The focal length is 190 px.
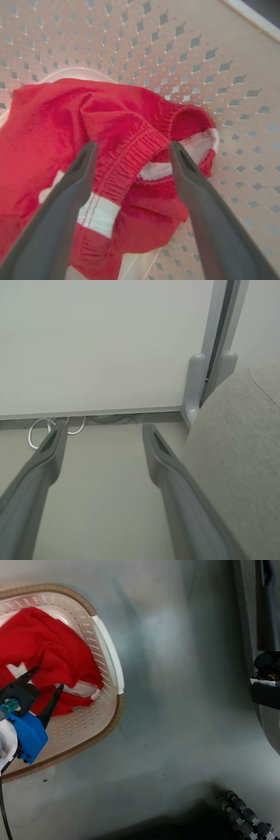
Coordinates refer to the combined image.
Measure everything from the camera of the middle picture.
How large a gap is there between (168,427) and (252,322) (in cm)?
35.7

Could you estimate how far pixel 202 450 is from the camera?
26.0cm

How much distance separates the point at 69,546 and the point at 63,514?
0.071 metres

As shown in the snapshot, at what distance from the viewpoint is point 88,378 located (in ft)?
1.719

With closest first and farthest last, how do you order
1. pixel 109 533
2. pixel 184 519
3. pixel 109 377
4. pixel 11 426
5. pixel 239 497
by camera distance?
pixel 184 519 < pixel 239 497 < pixel 109 533 < pixel 109 377 < pixel 11 426

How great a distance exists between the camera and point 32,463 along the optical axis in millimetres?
73

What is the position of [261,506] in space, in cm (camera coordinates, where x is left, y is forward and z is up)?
(-9.1, 15.6, -6.5)

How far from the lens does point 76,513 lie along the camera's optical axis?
42.1cm

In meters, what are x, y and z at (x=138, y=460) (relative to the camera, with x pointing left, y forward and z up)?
(0.006, 0.551, -0.115)

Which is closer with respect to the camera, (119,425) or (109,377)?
(109,377)

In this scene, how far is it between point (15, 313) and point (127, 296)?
26.3 cm

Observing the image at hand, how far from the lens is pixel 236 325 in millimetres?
488

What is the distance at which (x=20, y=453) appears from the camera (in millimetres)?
545

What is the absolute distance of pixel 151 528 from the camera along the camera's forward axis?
1.354ft

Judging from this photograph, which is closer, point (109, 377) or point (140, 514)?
point (140, 514)

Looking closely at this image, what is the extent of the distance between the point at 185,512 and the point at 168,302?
1.552ft

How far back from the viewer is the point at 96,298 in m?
0.405
